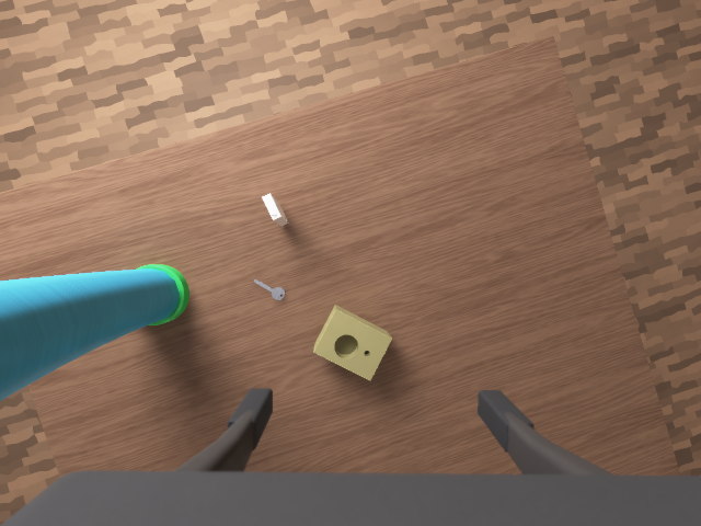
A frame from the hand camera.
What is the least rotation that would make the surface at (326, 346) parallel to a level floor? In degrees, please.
0
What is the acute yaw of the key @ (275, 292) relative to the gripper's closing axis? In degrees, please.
30
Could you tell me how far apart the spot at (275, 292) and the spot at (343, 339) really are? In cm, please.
12.8
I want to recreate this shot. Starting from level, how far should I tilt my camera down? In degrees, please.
86
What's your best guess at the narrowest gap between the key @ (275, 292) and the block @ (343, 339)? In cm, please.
7.7
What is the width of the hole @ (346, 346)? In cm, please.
3.5
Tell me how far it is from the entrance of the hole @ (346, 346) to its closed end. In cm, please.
2.0
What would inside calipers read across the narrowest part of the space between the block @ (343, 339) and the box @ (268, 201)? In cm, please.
14.7
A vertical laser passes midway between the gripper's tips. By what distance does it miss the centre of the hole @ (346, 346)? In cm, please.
6.8
